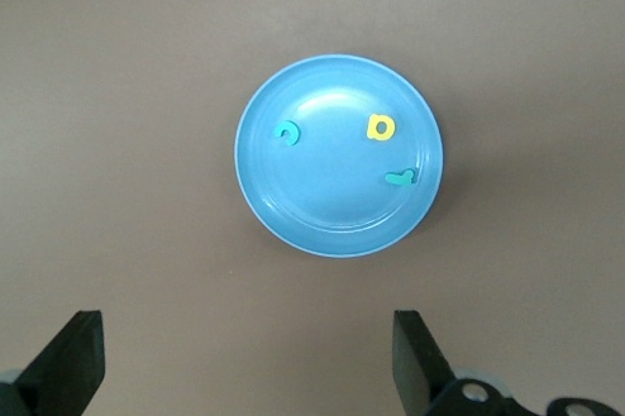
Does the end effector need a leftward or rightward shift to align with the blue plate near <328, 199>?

Right!

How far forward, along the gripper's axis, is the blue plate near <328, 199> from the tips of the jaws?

Looks like 325mm.

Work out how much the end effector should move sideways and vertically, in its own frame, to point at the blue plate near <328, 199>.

You'd move 57mm right and 30mm down.

